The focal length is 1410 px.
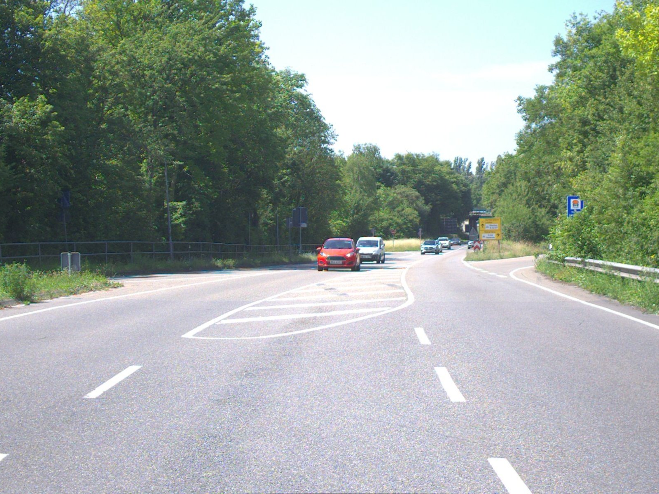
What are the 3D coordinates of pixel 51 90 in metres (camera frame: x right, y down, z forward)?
(-11.05, -6.17, 56.06)

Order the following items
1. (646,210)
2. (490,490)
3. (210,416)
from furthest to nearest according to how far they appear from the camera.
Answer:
1. (646,210)
2. (210,416)
3. (490,490)

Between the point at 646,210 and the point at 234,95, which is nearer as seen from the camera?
the point at 646,210

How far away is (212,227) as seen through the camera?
256 feet

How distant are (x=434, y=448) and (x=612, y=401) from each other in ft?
9.94

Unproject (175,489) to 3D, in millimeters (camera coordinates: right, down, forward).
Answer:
(-877, 1375, 8065)

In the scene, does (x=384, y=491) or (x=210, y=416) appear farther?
(x=210, y=416)

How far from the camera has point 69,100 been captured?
57617 mm

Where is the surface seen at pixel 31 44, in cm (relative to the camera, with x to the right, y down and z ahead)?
(-1215, -822, 5767)

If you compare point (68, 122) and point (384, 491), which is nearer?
point (384, 491)

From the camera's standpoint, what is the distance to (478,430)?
10.4 m

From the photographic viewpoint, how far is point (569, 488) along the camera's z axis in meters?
8.12

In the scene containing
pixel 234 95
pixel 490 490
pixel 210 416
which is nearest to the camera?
pixel 490 490

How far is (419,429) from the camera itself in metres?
10.5

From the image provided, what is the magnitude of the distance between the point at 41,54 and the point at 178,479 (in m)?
50.8

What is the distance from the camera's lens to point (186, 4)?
7074 cm

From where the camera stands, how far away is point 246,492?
791 cm

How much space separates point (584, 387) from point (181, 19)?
5869 centimetres

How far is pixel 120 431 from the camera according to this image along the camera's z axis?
10.2 metres

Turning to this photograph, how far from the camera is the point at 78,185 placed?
60.0 meters

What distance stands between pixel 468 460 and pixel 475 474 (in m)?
0.65

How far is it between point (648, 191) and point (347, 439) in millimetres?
28102

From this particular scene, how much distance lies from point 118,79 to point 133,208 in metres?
6.08
